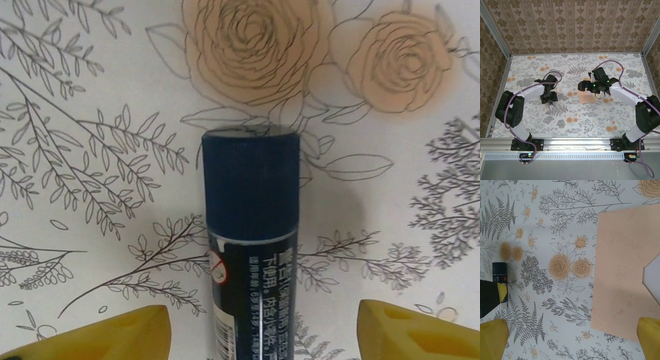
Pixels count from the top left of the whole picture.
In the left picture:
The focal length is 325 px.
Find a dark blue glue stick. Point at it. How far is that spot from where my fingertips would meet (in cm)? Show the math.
Where the fingertips would meet: at (261, 318), depth: about 9.4 cm
Dark blue glue stick: at (249, 249), depth: about 8.0 cm
Forward = object depth - fingertip depth = 8.0 - 9.4 = -1.4 cm
Right of the fingertips: about -0.3 cm
Down from the fingertips: about -2.2 cm
Total distance = sqrt(forward^2 + right^2 + down^2) = sqrt((-1.4)^2 + (-0.3)^2 + (-2.2)^2) = 2.6 cm
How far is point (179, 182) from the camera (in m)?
0.10
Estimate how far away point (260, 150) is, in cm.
7.4
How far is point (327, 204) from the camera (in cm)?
10.3
